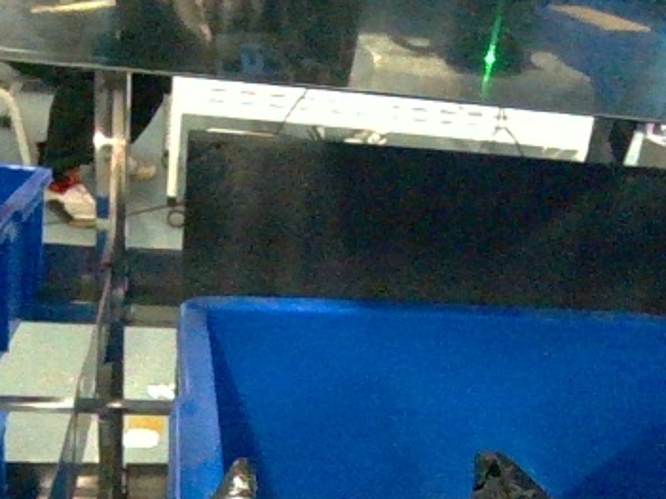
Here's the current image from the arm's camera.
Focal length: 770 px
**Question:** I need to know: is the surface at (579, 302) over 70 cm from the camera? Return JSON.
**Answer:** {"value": false}

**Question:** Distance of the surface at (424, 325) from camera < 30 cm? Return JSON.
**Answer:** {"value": false}

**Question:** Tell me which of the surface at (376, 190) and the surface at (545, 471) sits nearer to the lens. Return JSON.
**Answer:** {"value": "surface at (376, 190)"}

